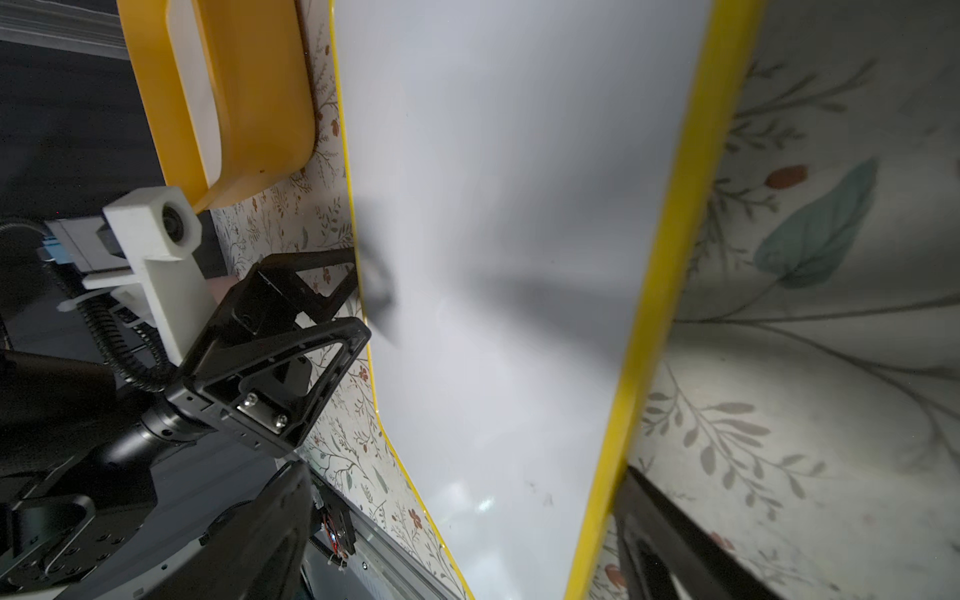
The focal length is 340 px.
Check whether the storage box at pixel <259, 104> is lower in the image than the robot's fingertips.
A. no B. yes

A

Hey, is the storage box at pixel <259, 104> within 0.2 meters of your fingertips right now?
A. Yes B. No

B

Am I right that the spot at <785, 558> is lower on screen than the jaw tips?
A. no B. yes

B

